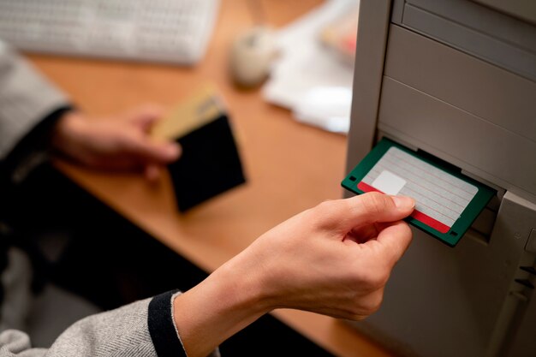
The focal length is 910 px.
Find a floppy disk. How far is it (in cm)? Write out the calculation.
Position in the image: (424, 186)
Edge pixels: (362, 160), (477, 215)
Size in pixels = √((477 − 362)² + (215 − 160)²) = 127 px
Real size ≈ 9.2 cm
Distance = focal length × real size / size in pixels = 910 × 9.2 / 127 = 65.9 cm
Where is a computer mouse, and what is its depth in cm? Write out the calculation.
Position in the image: (253, 56)
Edge pixels: (241, 85), (264, 26)
Size in pixels = √((264 − 241)² + (85 − 26)²) = 63 px
Real size ≈ 7.4 cm
Distance = focal length × real size / size in pixels = 910 × 7.4 / 63 = 106.9 cm
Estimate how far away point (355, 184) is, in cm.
66.1
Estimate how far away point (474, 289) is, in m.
0.692
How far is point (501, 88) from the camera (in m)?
0.597
